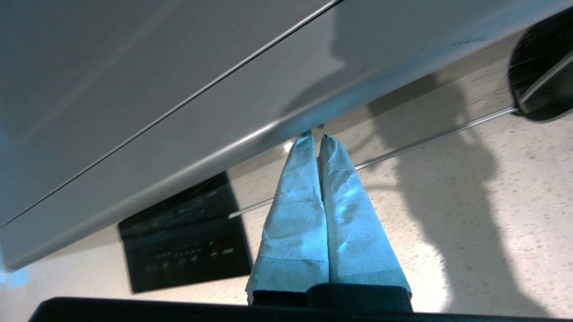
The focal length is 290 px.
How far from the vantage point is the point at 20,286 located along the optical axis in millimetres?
785

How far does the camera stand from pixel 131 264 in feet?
1.953

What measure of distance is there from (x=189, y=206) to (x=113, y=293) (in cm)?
32.9

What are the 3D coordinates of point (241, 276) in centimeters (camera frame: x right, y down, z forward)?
(-7.3, 17.9, 44.8)

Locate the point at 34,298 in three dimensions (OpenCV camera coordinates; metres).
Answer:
(-0.705, 0.379, 0.787)

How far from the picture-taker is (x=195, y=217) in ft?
1.618

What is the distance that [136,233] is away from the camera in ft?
1.907

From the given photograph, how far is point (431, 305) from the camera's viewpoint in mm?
319

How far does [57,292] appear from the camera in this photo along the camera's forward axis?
2.456ft

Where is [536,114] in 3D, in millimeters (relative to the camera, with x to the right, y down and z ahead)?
(240, -46, 273)

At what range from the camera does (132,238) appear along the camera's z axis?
588mm

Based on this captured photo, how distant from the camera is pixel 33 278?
2.627 feet

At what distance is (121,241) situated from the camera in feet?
1.998
